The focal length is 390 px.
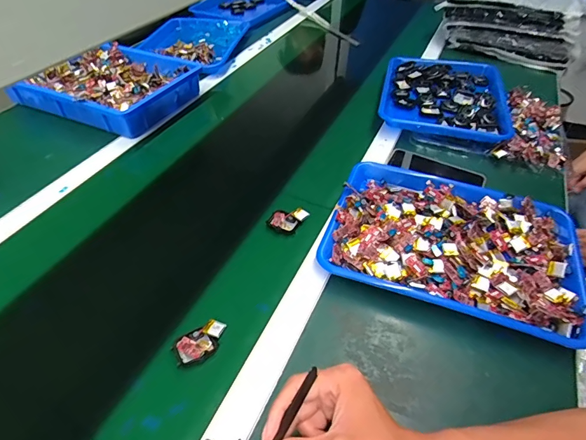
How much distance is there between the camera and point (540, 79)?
1.058 metres

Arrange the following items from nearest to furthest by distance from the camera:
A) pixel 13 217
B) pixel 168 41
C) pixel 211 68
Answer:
pixel 13 217 → pixel 211 68 → pixel 168 41

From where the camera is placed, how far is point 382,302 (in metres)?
0.480

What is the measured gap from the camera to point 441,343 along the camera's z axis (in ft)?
1.477

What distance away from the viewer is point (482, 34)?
1.020 m

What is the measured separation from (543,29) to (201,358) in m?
1.072

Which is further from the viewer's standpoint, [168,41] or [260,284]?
[168,41]

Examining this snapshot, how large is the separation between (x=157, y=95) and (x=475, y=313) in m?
0.672

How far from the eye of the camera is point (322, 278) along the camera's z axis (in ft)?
1.694

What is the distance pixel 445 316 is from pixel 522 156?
1.332 ft

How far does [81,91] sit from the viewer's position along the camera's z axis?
77.2 centimetres

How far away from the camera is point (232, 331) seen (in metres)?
0.456

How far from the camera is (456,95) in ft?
2.751

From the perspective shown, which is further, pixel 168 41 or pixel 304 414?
pixel 168 41

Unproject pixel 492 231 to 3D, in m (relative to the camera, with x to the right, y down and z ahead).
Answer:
(0.284, 0.016, 0.557)

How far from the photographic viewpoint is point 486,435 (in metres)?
0.327

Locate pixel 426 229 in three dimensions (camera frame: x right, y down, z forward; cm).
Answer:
(18.7, 1.3, 54.9)

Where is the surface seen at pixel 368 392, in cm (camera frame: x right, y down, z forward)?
(6.3, 14.4, 32.7)

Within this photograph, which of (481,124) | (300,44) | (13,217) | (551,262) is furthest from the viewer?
(300,44)

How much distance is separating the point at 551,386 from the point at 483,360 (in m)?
0.070

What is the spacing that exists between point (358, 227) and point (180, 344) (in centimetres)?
27.0

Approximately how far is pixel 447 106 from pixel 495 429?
0.655 metres
